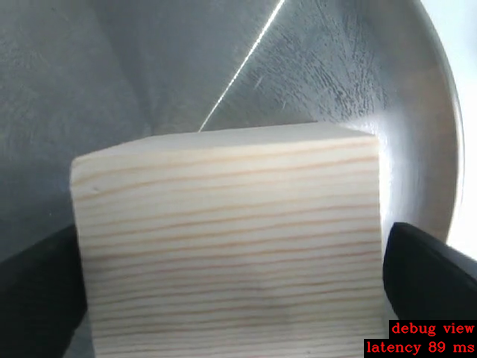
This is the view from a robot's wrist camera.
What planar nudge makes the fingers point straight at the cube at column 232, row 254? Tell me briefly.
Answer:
Just 0.3 centimetres left and 2.2 centimetres up.
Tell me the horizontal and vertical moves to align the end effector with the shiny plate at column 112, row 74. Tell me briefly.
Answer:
It needs 5.8 centimetres left and 5.3 centimetres up.
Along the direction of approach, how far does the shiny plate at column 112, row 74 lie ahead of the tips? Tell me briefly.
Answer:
Close to 7.1 centimetres.
